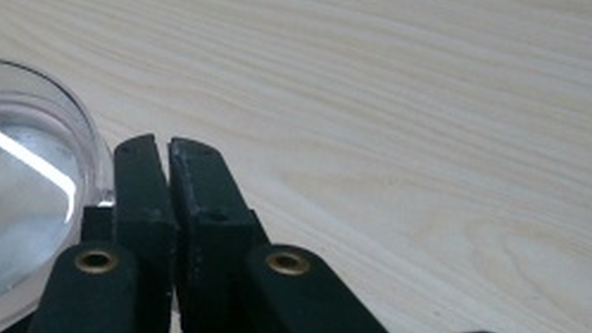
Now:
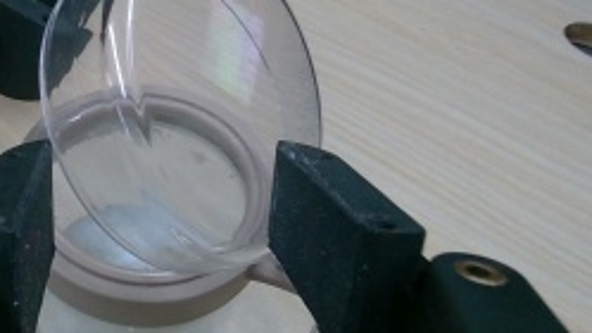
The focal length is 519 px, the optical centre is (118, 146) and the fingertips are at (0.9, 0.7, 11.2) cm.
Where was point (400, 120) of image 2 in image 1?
[328, 45]
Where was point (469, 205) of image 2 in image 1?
[410, 123]
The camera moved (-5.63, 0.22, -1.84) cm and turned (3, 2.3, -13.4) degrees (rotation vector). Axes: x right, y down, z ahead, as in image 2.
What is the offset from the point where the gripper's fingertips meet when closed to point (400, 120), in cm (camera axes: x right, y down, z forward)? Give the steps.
In image 1: (328, 45)
Lens distortion: small
With the camera's turn undone = (328, 45) rotated by (-3, -2.3, 13.4) degrees = (317, 122)
Disparity in x = 317 − 400 = -83 px
Pixels from centre = 317 − 118 = 199 px
Depth = (focal length × move right − pixels from centre × move ahead) ÷ disparity = (519 × (-5.63) − 199 × (-1.84)) ÷ (-83) = (-2921.97 − (-366.16)) ÷ (-83) = -2555.81 ÷ (-83) = 30.8 cm
Right of the camera ≈ 17.0 cm
Down from the camera ≈ -1.6 cm
Offset = (right, down, depth) − fingertips = (17.0, -1.6, 30.8) − (0.9, 0.7, 11.2) = (16.1, -2.3, 19.6) cm
Between the fingers? no
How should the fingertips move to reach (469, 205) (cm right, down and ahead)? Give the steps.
In image 1: (410, 123)
Lens distortion: small
With the camera's turn undone = (410, 123) rotated by (-3, -2.3, 13.4) degrees = (378, 215)
Disparity in x = 378 − 469 = -91 px
Pixels from centre = 378 − 118 = 260 px
Depth = (focal length × move right − pixels from centre × move ahead) ÷ disparity = (519 × (-5.63) − 260 × (-1.84)) ÷ (-91) = (-2921.97 − (-478.4)) ÷ (-91) = -2443.57 ÷ (-91) = 26.9 cm
Right of the camera ≈ 18.5 cm
Down from the camera ≈ 3.1 cm
Offset = (right, down, depth) − fingertips = (18.5, 3.1, 26.9) − (0.9, 0.7, 11.2) = (17.6, 2.4, 15.7) cm
Between the fingers? no
